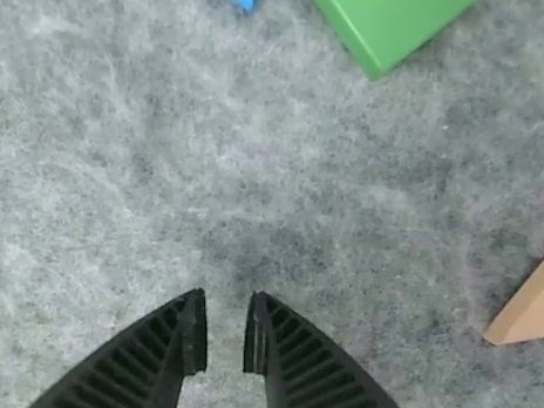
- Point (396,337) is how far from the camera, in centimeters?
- About 14.6cm.
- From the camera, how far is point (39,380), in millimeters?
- About 136mm.
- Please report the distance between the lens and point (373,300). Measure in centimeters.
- About 14.5cm.
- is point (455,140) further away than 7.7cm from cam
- Yes.
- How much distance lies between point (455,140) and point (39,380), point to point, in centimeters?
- About 12.7cm.
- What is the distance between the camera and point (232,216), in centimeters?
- About 13.8cm.
